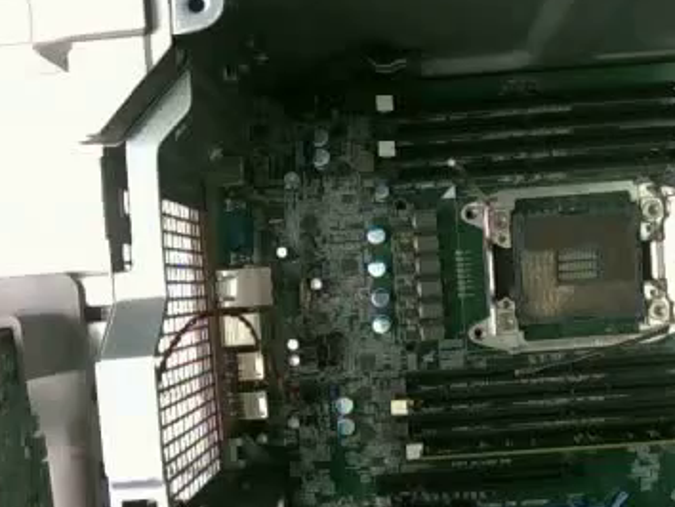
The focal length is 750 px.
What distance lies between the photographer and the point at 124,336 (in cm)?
21.4

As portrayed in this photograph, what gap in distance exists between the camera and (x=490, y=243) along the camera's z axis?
1.130 ft

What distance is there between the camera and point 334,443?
351mm

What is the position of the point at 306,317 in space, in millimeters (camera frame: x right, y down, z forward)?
(-14, 30, 353)

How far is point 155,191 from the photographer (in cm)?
22.6

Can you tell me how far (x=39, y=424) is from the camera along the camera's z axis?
363 millimetres

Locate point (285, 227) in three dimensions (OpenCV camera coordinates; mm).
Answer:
(-24, -12, 357)

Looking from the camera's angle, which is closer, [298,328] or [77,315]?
[298,328]

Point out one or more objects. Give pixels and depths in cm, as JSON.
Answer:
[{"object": "gpu", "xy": [14, 494], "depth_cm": 32.4}, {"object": "motherboard", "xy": [355, 273], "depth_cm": 35.2}]

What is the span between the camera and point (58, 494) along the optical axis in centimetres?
37.8

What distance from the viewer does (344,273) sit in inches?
13.89

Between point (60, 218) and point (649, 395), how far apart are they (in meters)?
0.300

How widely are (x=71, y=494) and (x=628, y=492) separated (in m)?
0.272

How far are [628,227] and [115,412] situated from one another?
241 mm

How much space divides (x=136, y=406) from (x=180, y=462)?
0.185 feet

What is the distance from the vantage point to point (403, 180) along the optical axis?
35.1 centimetres

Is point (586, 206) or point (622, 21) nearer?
point (622, 21)

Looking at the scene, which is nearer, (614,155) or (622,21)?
(622,21)
